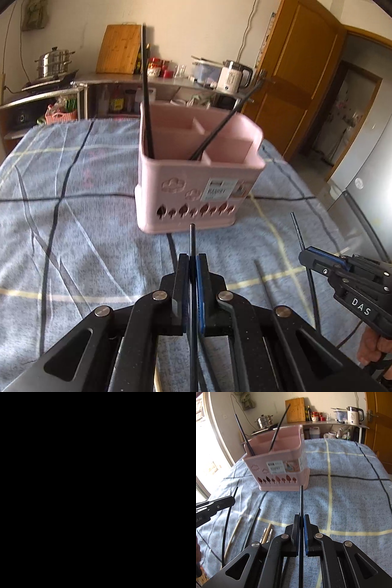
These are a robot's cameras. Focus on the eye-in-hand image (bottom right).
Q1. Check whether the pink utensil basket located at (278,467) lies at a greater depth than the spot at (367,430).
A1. no

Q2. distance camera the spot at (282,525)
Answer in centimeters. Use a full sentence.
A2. The spot at (282,525) sits 18.1 cm from the camera.

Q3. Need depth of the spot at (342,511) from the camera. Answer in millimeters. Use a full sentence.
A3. The spot at (342,511) appears at a camera distance of 168 mm.

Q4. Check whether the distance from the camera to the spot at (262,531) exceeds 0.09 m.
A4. yes

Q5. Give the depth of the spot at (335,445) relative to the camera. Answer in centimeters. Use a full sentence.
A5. The camera is separated from the spot at (335,445) by 37.6 cm.

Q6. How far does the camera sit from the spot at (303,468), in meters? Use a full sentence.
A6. Seen from the camera, the spot at (303,468) lies at a depth of 0.209 m.

